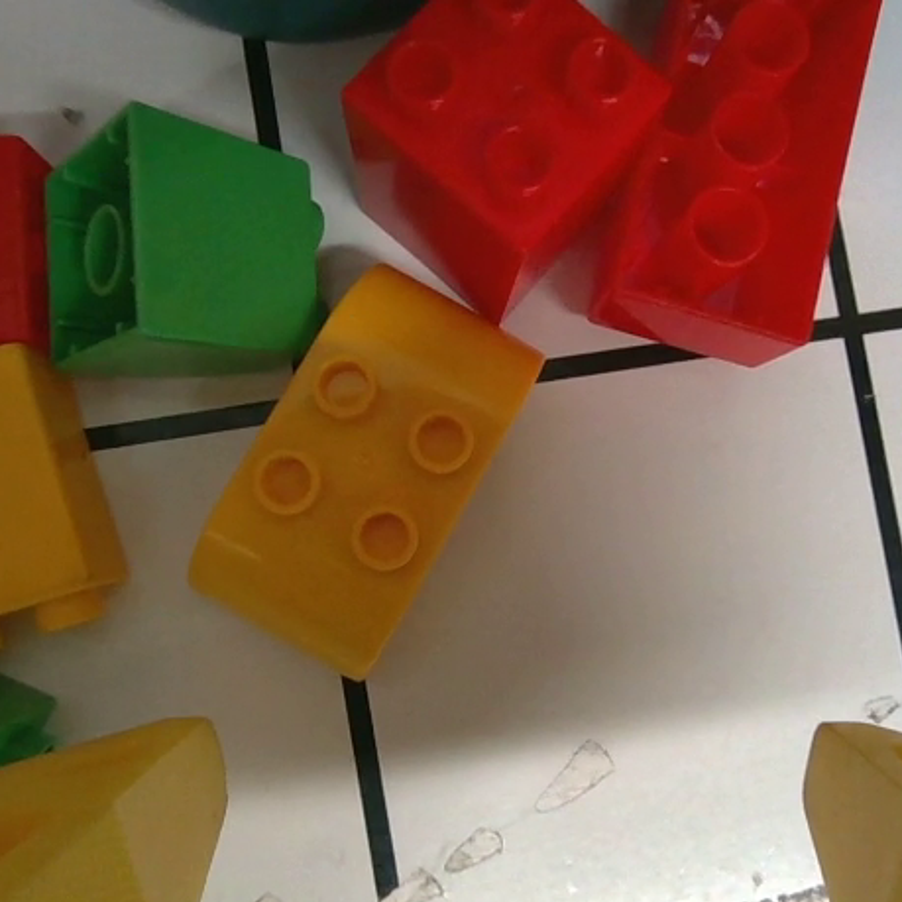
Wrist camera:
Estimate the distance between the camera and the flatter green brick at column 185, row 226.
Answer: 0.11 m
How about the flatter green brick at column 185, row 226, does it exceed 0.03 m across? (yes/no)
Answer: Yes
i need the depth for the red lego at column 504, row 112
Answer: 0.10 m
